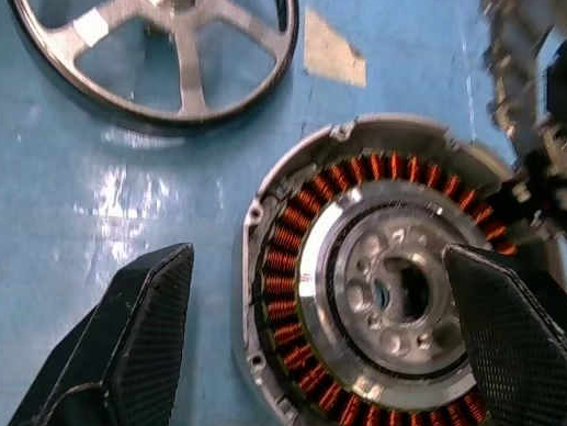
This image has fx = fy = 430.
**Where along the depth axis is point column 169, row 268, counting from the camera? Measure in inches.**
It's roughly 3.4 in from the lens.

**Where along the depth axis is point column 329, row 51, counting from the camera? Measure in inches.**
It's roughly 6.4 in from the lens.

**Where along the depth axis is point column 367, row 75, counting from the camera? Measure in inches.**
It's roughly 6.5 in from the lens.

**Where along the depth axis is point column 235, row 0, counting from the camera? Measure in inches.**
It's roughly 6.1 in from the lens.

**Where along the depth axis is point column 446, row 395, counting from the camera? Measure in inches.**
It's roughly 4.1 in from the lens.

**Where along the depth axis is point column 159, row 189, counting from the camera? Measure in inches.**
It's roughly 5.1 in from the lens.

